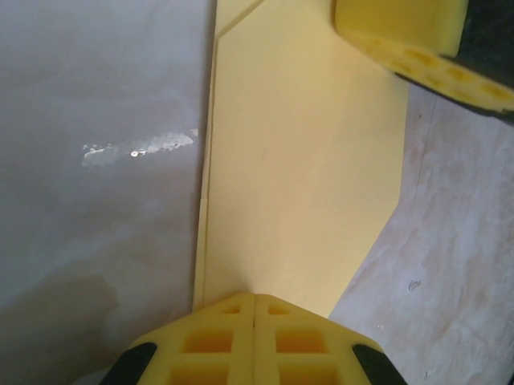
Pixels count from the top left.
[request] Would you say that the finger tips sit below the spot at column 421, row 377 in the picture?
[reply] No.
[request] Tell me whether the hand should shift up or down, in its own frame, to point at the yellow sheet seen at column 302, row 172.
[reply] To aim directly at the yellow sheet seen at column 302, row 172, the end effector must shift, in its own frame, up.
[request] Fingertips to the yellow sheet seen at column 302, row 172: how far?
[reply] The Euclidean distance from the gripper fingertips to the yellow sheet seen at column 302, row 172 is 1.8in.
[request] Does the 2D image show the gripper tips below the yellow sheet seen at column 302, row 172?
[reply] Yes.
